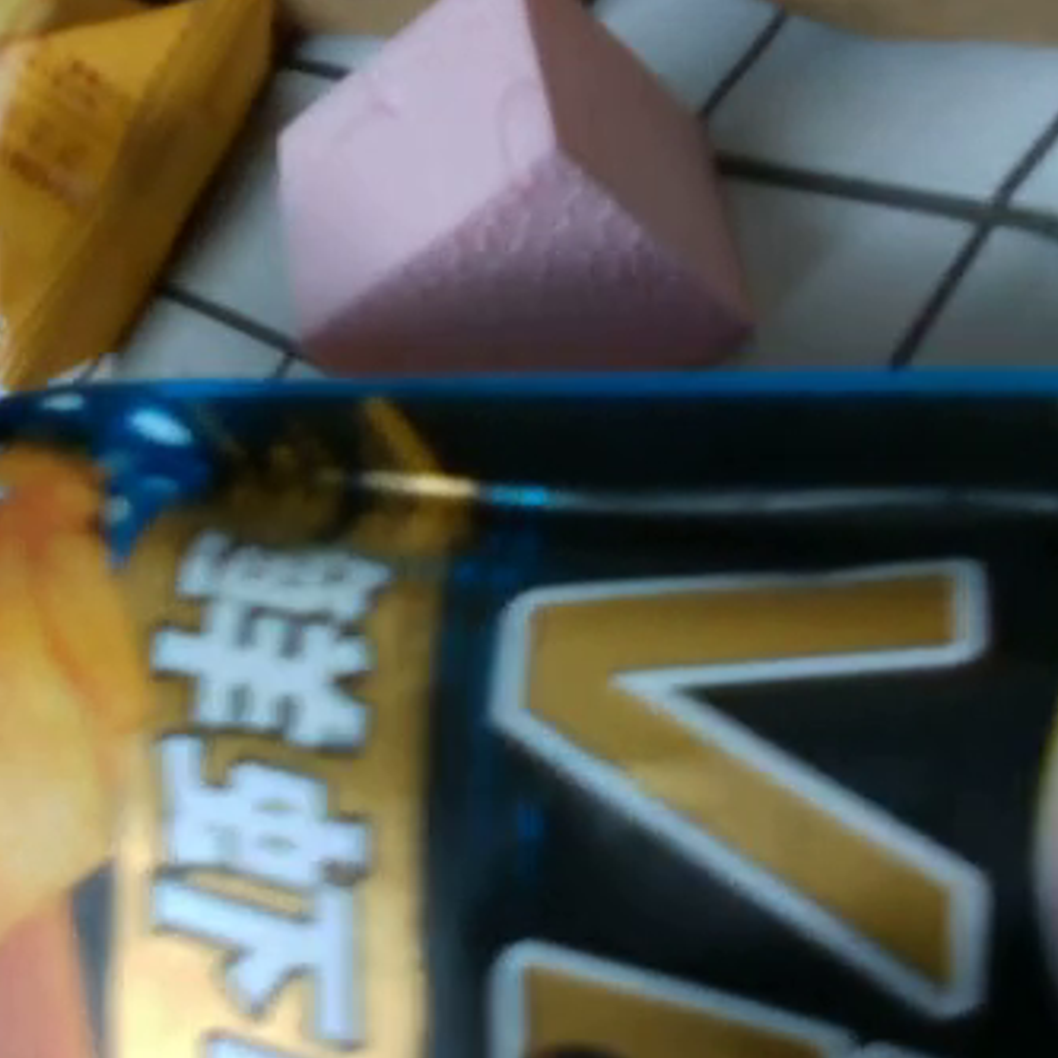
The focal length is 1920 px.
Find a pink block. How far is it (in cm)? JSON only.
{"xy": [503, 201], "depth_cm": 19.0}
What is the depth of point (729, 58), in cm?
22.8
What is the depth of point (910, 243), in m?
0.198
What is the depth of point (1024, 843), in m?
0.111
